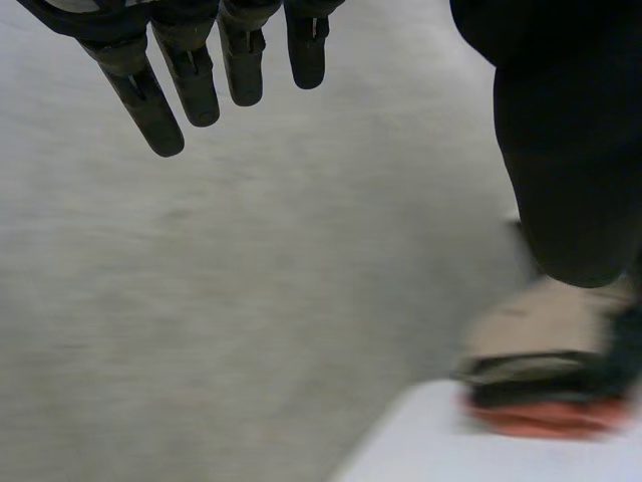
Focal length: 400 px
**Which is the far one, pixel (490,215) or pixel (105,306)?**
pixel (490,215)

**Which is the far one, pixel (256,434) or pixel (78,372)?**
pixel (256,434)

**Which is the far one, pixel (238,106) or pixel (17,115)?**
pixel (238,106)

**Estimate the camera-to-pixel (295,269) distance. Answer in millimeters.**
841

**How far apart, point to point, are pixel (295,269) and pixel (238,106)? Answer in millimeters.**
399

